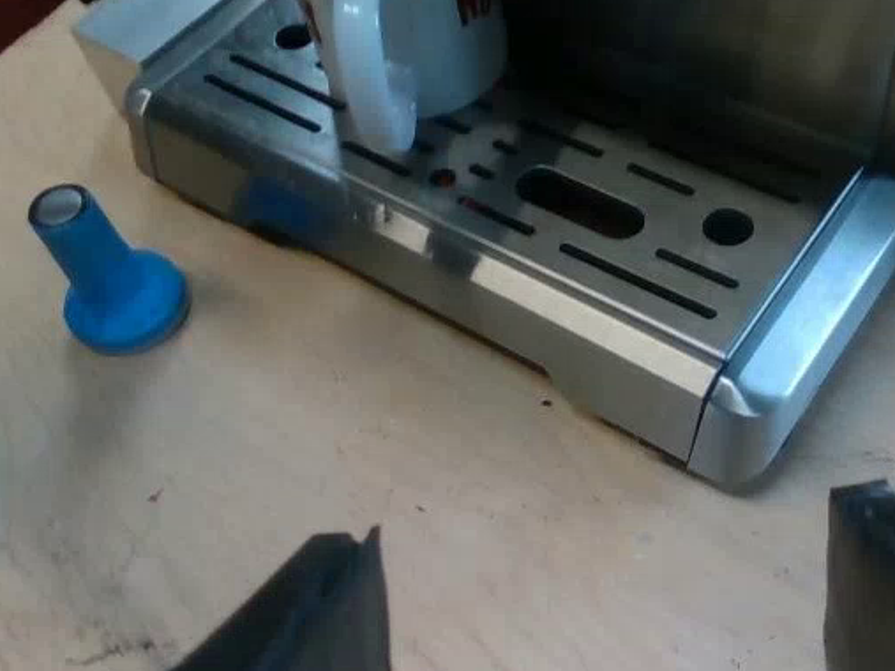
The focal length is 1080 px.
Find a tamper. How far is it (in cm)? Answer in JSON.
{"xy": [105, 276], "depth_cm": 43.8}
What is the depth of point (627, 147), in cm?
43.1
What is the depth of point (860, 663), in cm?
11.5
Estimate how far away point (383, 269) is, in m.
0.439
